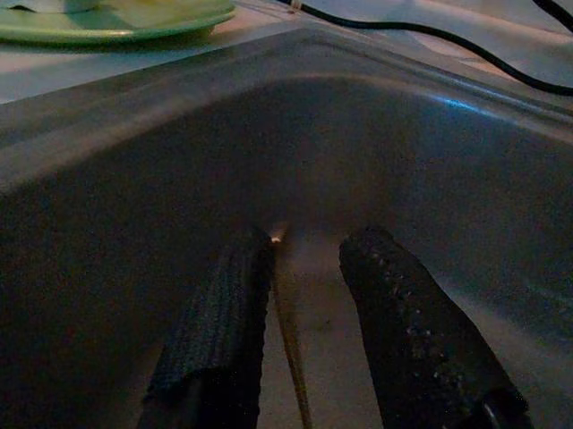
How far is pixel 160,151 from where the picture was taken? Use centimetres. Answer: 15.4
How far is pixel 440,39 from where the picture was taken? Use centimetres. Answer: 30.0
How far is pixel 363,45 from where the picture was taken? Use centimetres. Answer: 27.9
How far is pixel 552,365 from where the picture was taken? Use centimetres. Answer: 28.1
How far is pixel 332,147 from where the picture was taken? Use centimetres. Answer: 25.0
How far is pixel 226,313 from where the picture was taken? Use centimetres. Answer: 6.6
